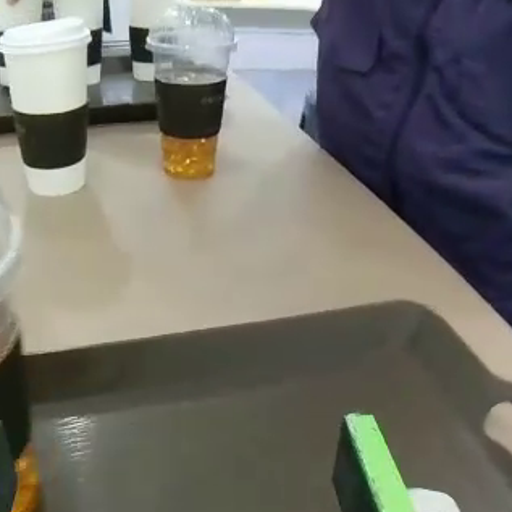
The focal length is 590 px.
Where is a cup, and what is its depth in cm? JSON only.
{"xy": [46, 54], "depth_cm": 49.3}
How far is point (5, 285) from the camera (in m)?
0.19
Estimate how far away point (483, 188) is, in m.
0.50
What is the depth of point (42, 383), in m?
0.34
